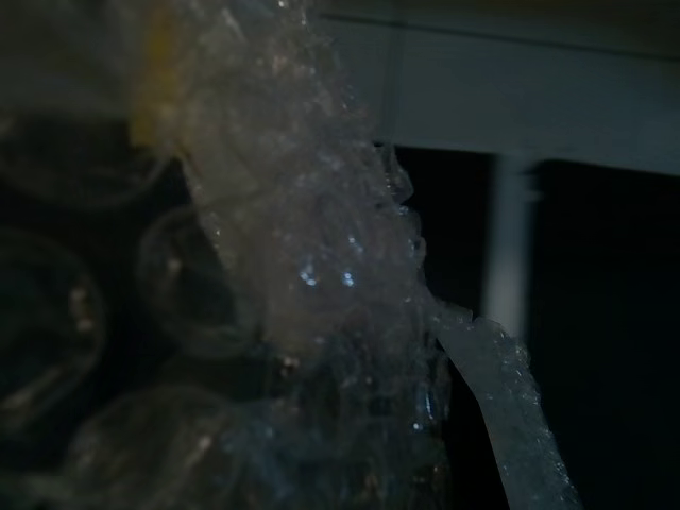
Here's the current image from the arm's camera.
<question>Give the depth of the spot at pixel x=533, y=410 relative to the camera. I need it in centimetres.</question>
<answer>8.1</answer>
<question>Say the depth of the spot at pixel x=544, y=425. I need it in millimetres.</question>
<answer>81</answer>
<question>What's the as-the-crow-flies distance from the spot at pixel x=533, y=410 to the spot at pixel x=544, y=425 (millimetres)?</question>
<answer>3</answer>
